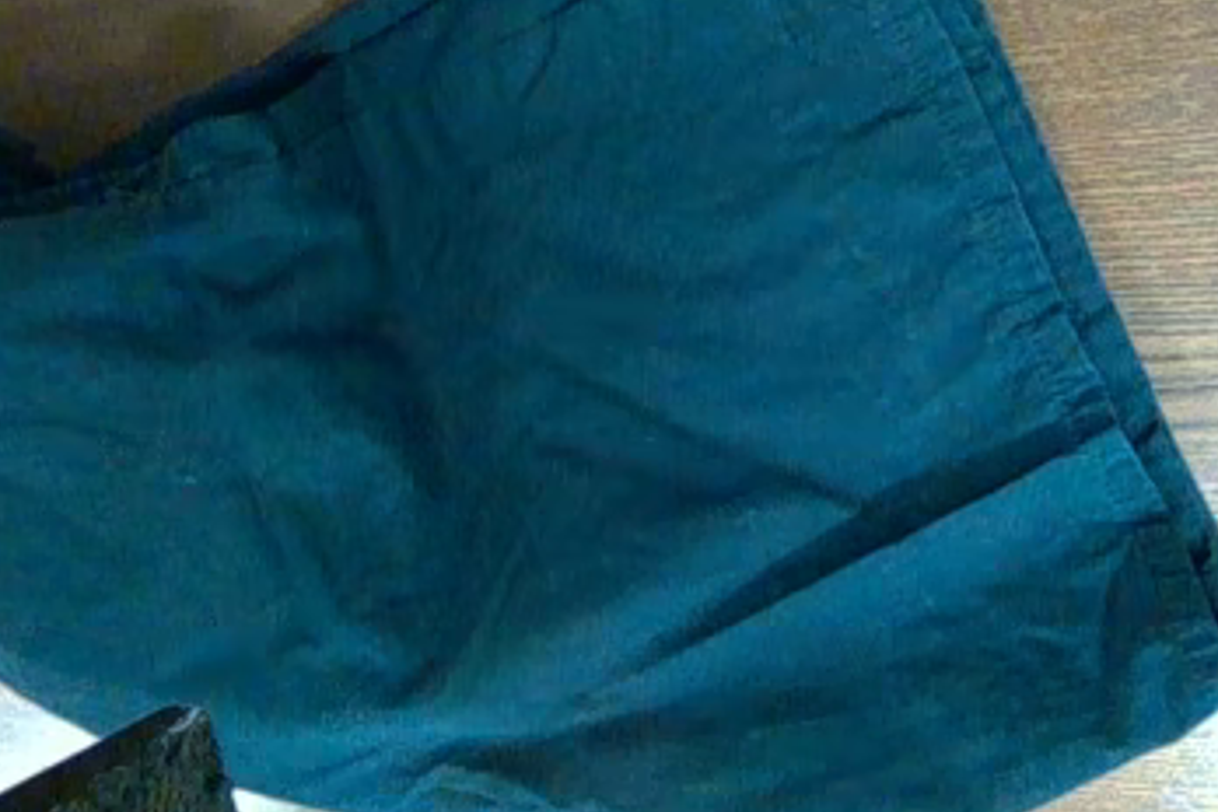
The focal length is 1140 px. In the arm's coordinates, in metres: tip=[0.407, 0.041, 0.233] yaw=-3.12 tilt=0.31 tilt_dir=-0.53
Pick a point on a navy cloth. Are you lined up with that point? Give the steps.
Navy cloth: pixel (526, 425)
Spot straight below the gripper: (994, 262)
Error right in the image ≈ -0.146 m
Error up in the image ≈ -0.061 m
Image right, in the arm's axes = (cos(yaw), sin(yaw)) = (cos(-3.12), sin(-3.12)) = (-1.000, -0.022)
Image up, in the arm's axes = (-sin(yaw), cos(yaw)) = (0.022, -1.000)
Move = error right × image right + error up × image up = -0.146 × (-1.000, -0.022) + (-0.061) × (0.022, -1.000) = (0.145, 0.064) m
Goal = tip + move = (0.407, 0.041) + (0.145, 0.064) = (0.552, 0.105) m
Length of the move = √(0.145² + 0.064²) = 0.158 m
Lined up (within 0.02 m)? 0.158 ≥ 0.02, so no
